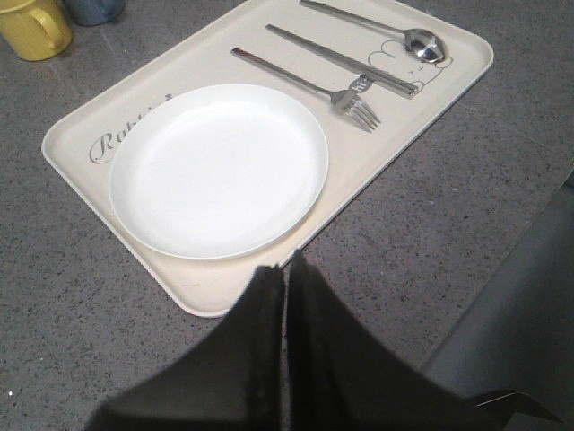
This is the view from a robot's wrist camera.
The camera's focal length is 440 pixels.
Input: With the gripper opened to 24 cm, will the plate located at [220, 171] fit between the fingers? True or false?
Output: True
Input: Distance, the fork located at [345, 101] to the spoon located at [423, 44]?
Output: Approximately 11.6 cm.
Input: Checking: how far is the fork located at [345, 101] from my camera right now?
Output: The camera is 39.8 cm from the fork located at [345, 101].
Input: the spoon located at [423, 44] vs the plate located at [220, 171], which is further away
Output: Probably the spoon.
